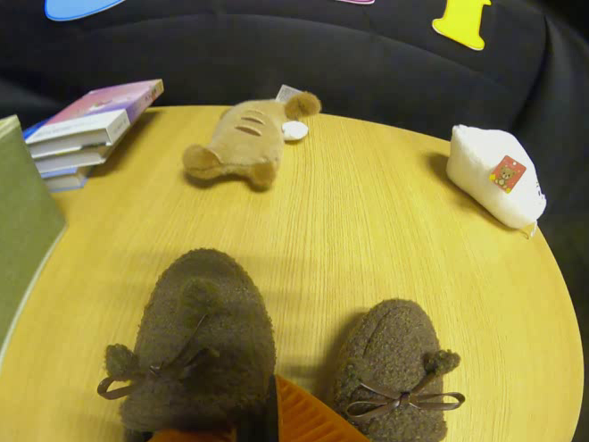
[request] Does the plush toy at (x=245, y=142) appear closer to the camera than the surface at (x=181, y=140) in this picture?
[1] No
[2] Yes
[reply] [2]
